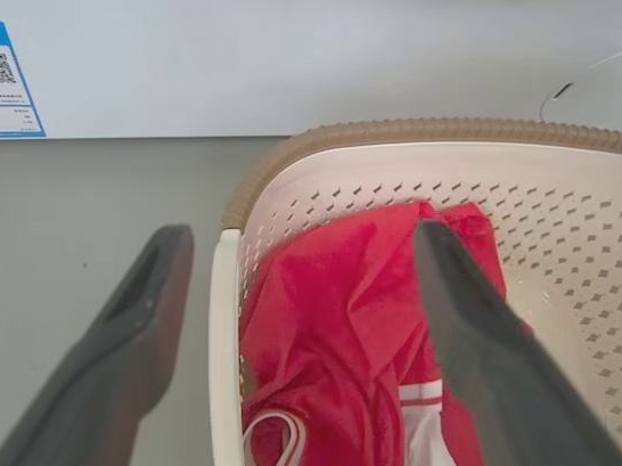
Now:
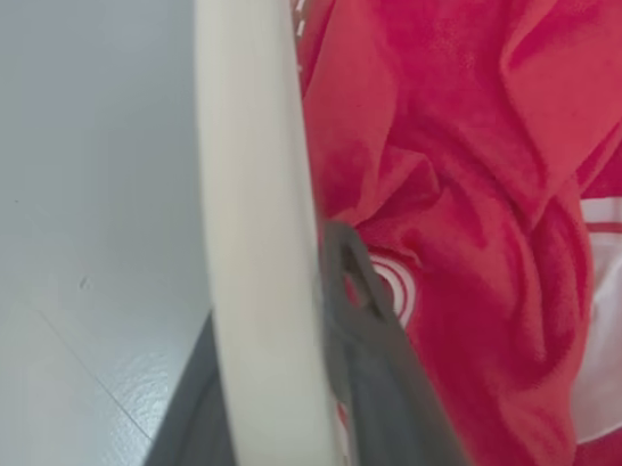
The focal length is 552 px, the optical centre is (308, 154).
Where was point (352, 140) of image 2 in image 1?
[272, 347]
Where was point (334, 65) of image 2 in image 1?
[266, 306]
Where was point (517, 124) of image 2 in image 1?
[357, 340]
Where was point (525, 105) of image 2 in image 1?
[359, 330]
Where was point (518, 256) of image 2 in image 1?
[360, 414]
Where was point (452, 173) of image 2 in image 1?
[326, 366]
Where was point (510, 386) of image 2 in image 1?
out of view
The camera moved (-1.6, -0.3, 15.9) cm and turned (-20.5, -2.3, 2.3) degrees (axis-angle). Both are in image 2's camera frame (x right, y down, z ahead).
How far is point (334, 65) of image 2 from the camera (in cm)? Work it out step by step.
Same point in image 1: (266, 306)
Lens distortion: small
Corrected for the turn = (266, 306) rotated by (20.5, 2.3, -2.3) degrees = (291, 106)
Parallax in x = 291 - 334 = -43 px
Pixels from centre = 291 - 308 = -17 px
Depth = (focal length × move right - pixels from centre × move ahead) / parallax = (552 × (-1.6) - (-17) × 15.9) / (-43) = (-883.2 - (-270.3)) / (-43) = -612.9 / (-43) = 14.3 cm
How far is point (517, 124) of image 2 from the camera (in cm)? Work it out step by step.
Same point in image 1: (357, 340)
Lens distortion: small
Corrected for the turn = (357, 340) rotated by (20.5, 2.3, -2.3) degrees = (380, 134)
Parallax in x = 380 - 517 = -137 px
Pixels from centre = 380 - 308 = 72 px
Depth = (focal length × move right - pixels from centre × move ahead) / parallax = (552 × (-1.6) - 72 × 15.9) / (-137) = (-883.2 - 1144.8) / (-137) = -2028 / (-137) = 14.8 cm
